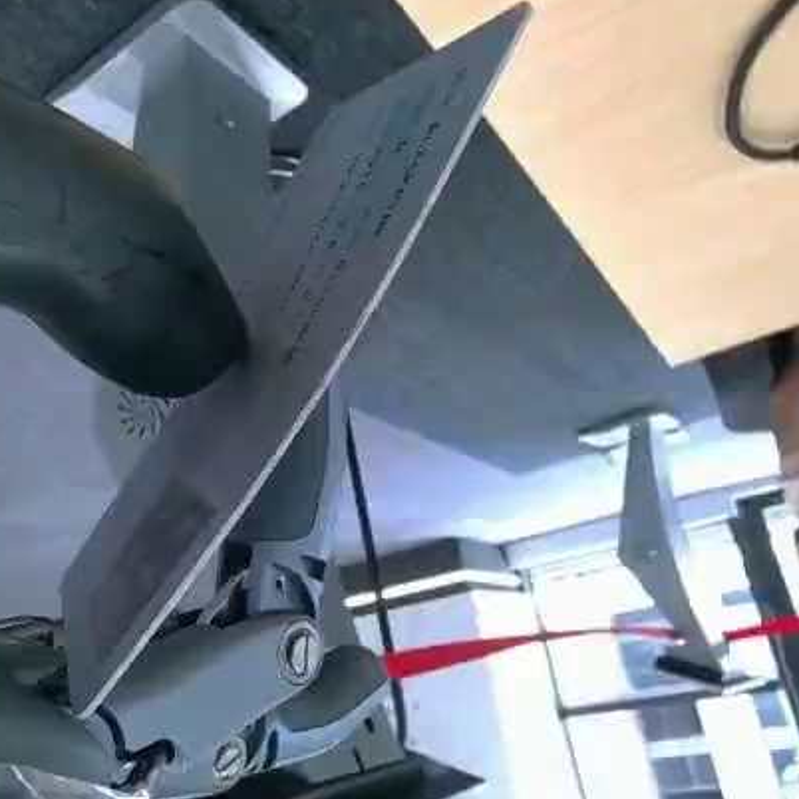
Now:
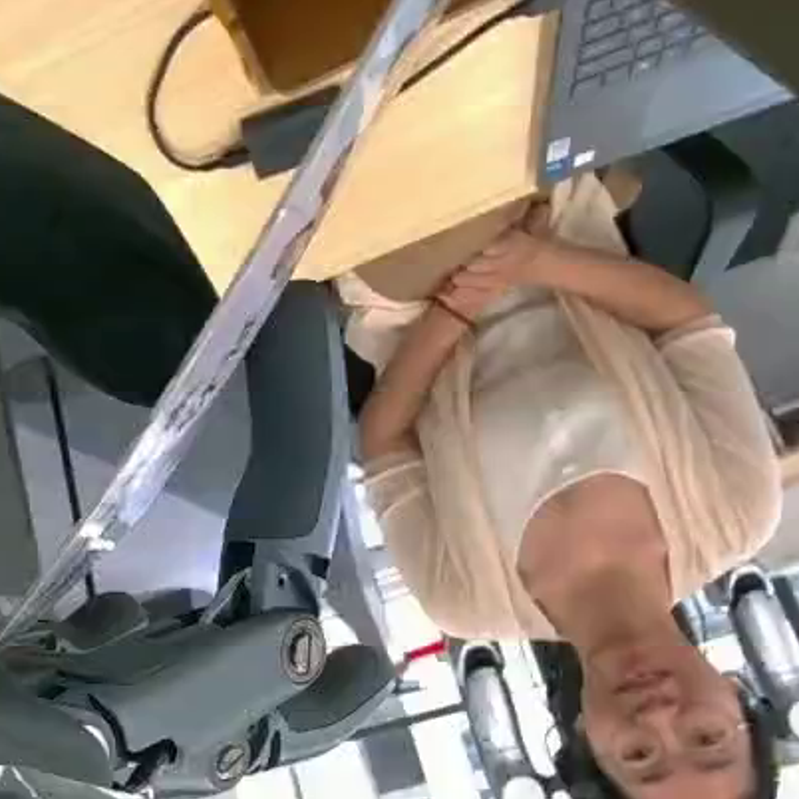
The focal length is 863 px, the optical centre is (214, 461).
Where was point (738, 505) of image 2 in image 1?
out of view
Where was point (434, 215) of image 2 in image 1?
out of view
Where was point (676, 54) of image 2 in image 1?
out of view
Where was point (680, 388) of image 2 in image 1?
out of view
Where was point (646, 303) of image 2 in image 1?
out of view
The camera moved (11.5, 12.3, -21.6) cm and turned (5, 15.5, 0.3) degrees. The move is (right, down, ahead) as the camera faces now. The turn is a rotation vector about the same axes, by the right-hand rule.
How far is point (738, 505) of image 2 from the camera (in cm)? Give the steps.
Match in image 1: out of view, so can't triangulate
Estimated depth ≈ 92.9 cm
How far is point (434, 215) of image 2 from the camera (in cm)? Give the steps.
Match in image 1: out of view, so can't triangulate
Estimated depth ≈ 73.0 cm
